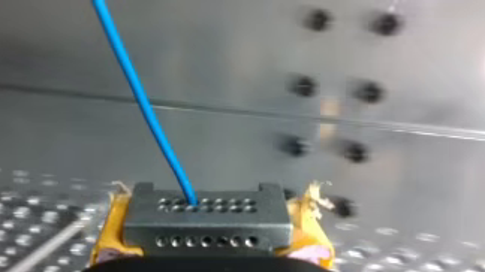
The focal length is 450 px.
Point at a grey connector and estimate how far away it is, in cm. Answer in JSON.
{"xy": [207, 232], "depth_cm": 11.1}
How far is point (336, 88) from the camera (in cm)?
21.9
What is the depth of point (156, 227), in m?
0.112
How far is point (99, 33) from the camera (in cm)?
23.9
